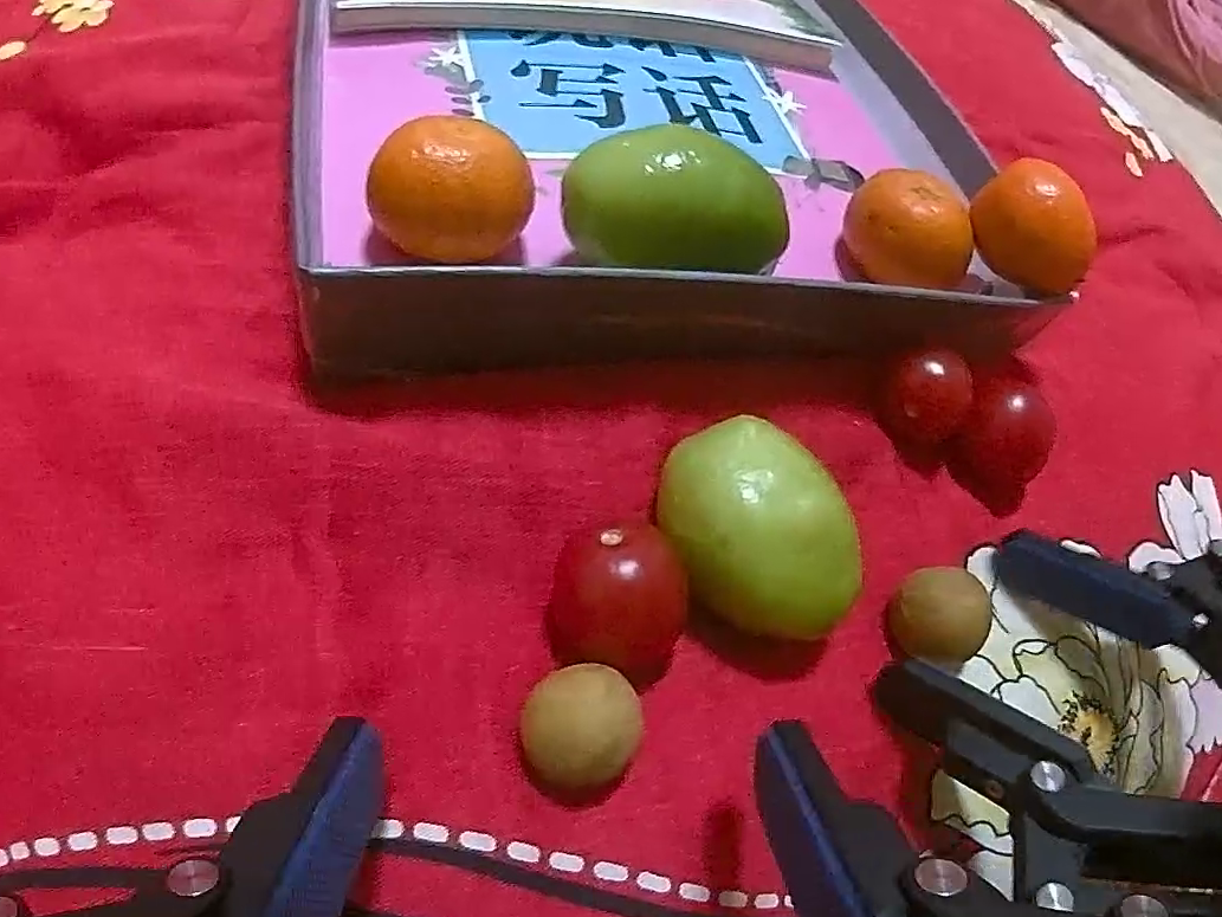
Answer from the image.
If the green mango and the tangerine at (x=452, y=186) were packed in a box in reverse order from how the photo shows them, which side would the tangerine at (x=452, y=186) be on, right or left? Right.
Suppose a light puff of air blows the green mango slightly toward the camera's left. Do the green mango and the tangerine at (x=452, y=186) end up further apart or closer together? Closer together.
With y measured downward from the top of the image, whose center has the higher y number, the green mango or the tangerine at (x=452, y=186)? The green mango.
